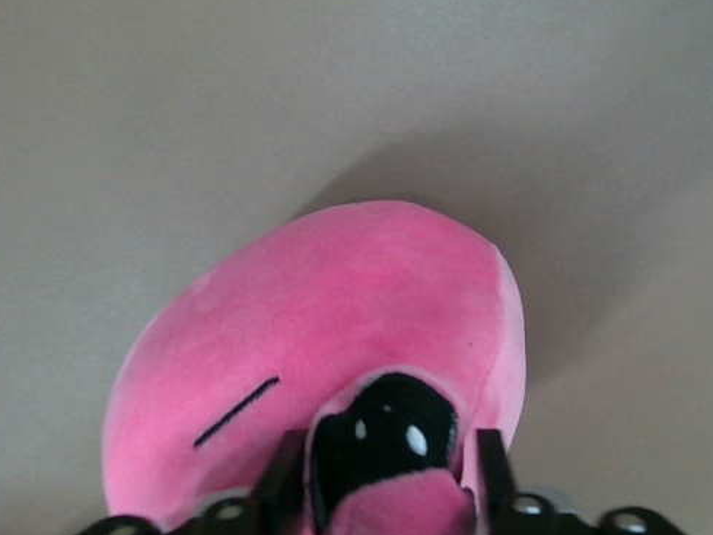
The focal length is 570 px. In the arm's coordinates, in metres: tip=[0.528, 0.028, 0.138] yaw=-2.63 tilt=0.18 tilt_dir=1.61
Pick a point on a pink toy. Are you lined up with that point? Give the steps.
Pink toy: at (362, 325)
Spot straight below the gripper: (392, 456)
Gap right in the picture ≈ -0.010 m
Gap up in the picture ≈ 0.033 m
Picture right, in the arm's axes = (cos(yaw), sin(yaw)) = (cos(-2.63), sin(-2.63)) = (-0.872, -0.490)
Picture up, in the arm's axes = (-sin(yaw), cos(yaw)) = (0.490, -0.872)
Move = gap right × picture right + gap up × picture up = -0.010 × (-0.872, -0.490) + 0.033 × (0.490, -0.872) = (0.025, -0.024) m
New position = tip + move = (0.528, 0.028) + (0.025, -0.024) = (0.553, 0.004) m
Length of the move = √(0.025² + (-0.024)²) = 0.035 m
Lined up (within 0.02 m)? 0.035 ≥ 0.02, so no
